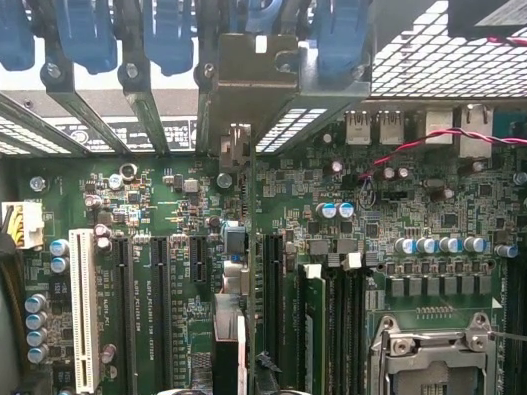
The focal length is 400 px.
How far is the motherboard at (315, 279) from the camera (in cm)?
22.7
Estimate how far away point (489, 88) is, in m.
0.168
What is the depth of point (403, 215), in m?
0.221
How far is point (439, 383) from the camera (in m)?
0.227
